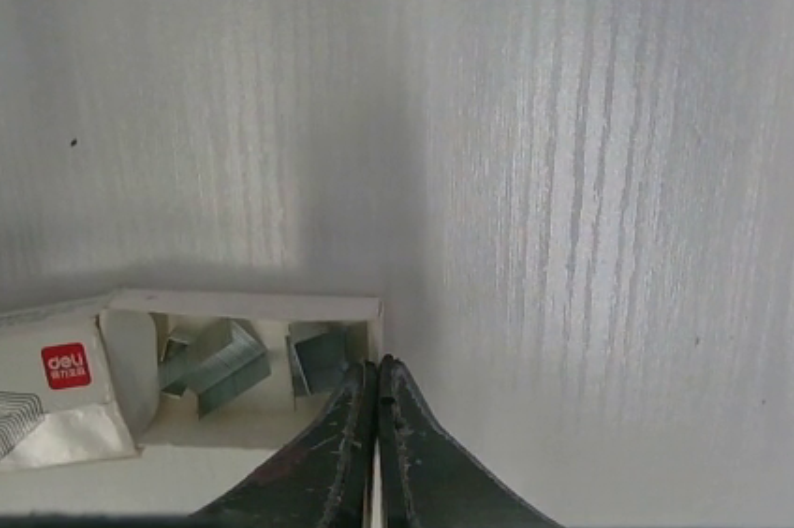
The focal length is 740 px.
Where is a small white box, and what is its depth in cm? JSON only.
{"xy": [53, 384], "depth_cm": 14.0}
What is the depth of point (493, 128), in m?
0.139
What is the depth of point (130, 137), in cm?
14.0
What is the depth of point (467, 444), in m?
0.162
